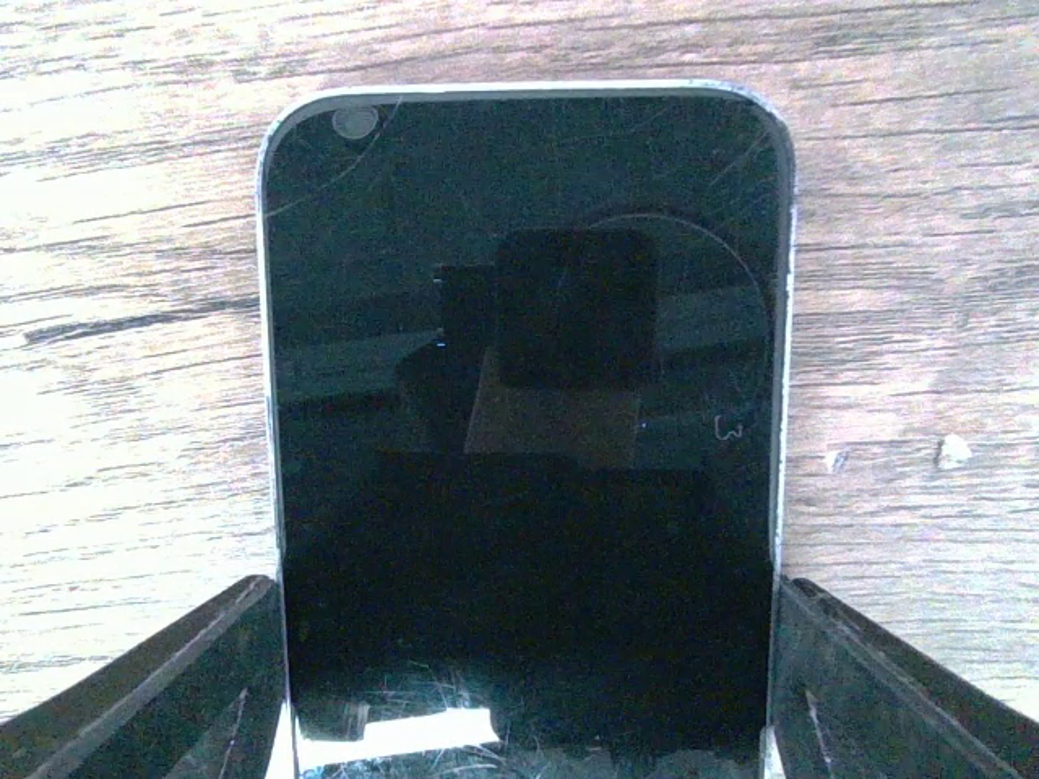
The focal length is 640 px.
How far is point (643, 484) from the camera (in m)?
0.087
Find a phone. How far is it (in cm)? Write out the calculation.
Position in the image: (528, 279)
Edges: (270, 431), (781, 427)
Size in pixels = √((781 − 270)² + (431 − 427)²) = 511 px
Physical size ≈ 7.0 cm
Distance from the camera = focal length × physical size / size in pixels = 640 × 7.0 / 511 = 8.8 cm
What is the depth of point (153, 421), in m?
0.097
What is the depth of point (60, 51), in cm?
8.9
